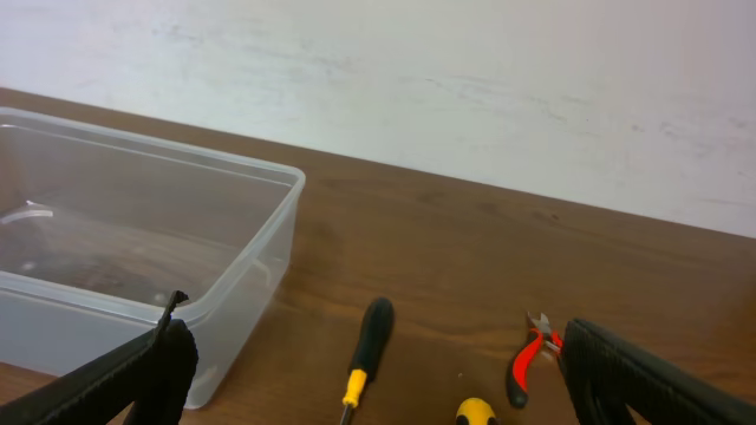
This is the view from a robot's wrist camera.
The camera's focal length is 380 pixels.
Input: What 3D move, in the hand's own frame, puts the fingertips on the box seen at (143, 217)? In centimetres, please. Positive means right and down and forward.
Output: -23.7, 9.6, 27.6
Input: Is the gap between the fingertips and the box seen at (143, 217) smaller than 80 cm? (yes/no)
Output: Yes.
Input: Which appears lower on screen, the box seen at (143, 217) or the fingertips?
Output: The fingertips.
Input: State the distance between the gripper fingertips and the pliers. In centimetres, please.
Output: 29.7
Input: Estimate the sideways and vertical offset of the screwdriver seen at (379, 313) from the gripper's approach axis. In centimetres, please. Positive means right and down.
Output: 0.3, 14.4
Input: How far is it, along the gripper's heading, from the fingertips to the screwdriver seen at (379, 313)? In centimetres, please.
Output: 18.9
